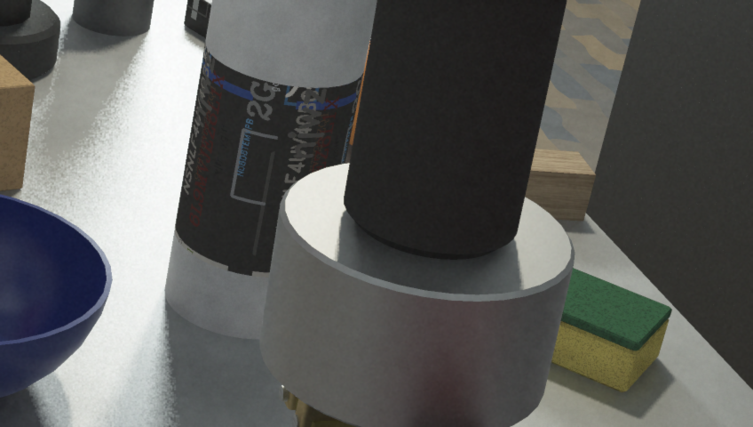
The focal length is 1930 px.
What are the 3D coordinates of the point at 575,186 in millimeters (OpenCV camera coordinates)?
(134, -18, 1299)

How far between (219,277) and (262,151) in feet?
0.268

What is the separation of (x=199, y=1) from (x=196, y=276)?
449 millimetres

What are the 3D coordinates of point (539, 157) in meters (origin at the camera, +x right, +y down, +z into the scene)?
(0.110, -0.038, 1.306)

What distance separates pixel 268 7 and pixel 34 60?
0.381 metres

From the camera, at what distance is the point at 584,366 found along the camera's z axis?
1.115 metres

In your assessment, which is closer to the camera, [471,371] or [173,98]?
[471,371]

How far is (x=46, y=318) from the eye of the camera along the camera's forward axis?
40.28 inches

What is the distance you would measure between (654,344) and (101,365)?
1.074 feet

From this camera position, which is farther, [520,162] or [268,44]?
[268,44]

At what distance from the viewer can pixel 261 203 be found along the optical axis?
1.046 metres

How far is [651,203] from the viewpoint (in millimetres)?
1720

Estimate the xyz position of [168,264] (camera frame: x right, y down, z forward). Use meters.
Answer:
(-0.123, 0.030, 1.144)

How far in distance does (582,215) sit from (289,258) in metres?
0.879

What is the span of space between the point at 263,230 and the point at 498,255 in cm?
60.9

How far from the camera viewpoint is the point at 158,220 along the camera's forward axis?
1193mm

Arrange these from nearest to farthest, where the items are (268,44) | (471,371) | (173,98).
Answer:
1. (471,371)
2. (268,44)
3. (173,98)

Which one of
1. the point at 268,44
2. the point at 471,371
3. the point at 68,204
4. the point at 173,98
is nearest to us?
the point at 471,371

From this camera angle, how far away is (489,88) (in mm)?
424

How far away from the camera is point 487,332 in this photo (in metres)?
0.436

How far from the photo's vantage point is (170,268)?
1.100m

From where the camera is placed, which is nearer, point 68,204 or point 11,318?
point 11,318

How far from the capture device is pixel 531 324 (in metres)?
0.443
